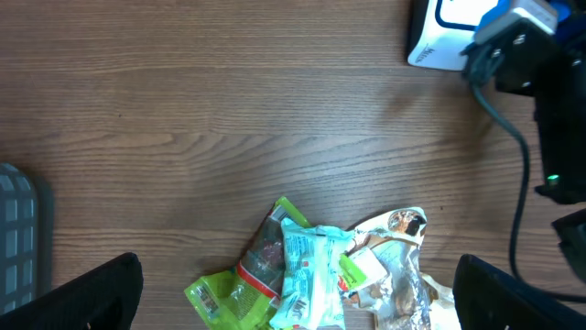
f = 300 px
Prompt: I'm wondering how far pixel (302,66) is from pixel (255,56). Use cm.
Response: It comes to 6 centimeters.

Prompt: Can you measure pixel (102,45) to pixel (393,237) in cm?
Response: I get 45 centimeters.

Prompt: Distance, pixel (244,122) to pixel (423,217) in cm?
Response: Around 26 centimeters, point to point.

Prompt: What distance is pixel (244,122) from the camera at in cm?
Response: 39 centimeters or so.

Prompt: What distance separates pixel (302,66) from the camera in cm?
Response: Around 40 centimeters.

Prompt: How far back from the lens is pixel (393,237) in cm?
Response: The depth is 36 centimeters.

